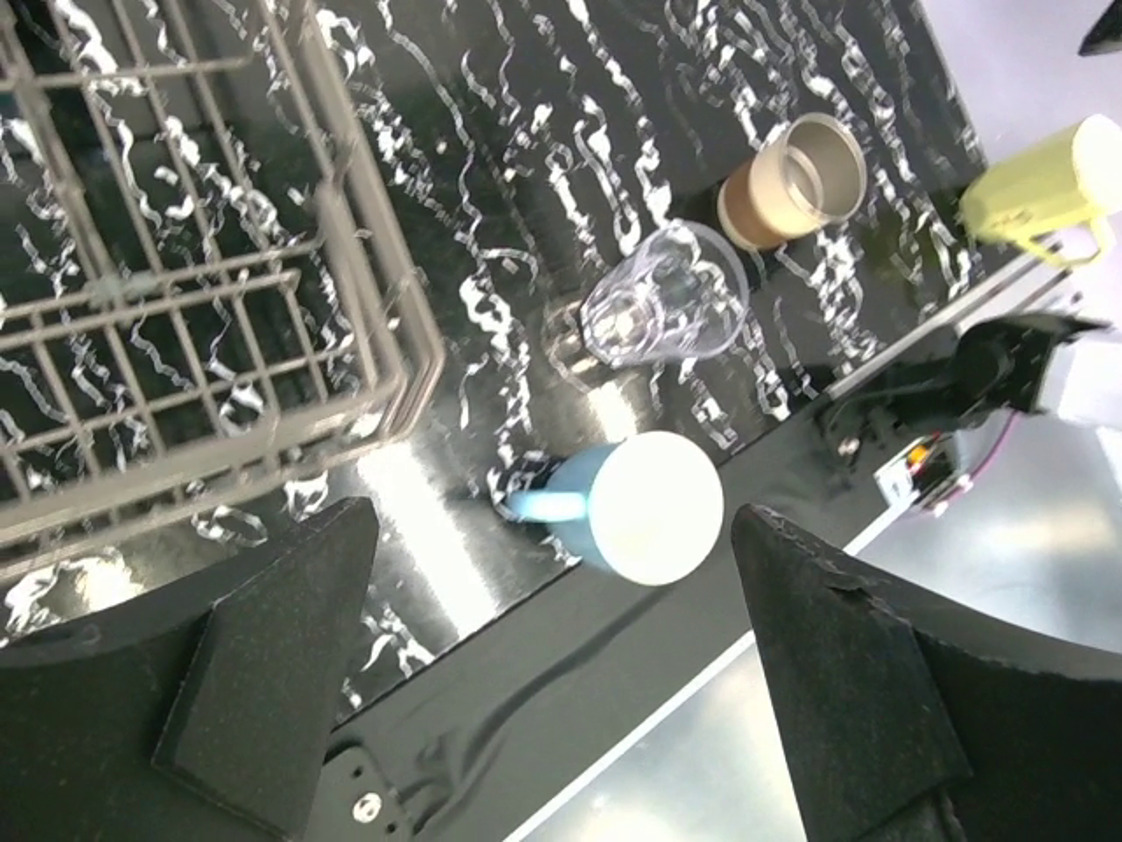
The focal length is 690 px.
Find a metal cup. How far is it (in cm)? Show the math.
Pixel: (831, 179)
Edge pixels: (761, 151), (823, 225)
Span in pixels = sqrt((823 - 761)^2 + (225 - 151)^2) = 97 px
Actual span ≈ 7.0 cm
Distance from the camera = focal length * actual span / span in pixels = 690 * 7.0 / 97 = 49.8 cm
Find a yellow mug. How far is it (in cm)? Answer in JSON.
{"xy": [1061, 183], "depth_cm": 57.2}
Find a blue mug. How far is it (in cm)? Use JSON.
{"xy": [637, 504], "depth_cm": 37.3}
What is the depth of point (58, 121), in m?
0.366
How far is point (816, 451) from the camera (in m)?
0.561
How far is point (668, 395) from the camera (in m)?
0.510
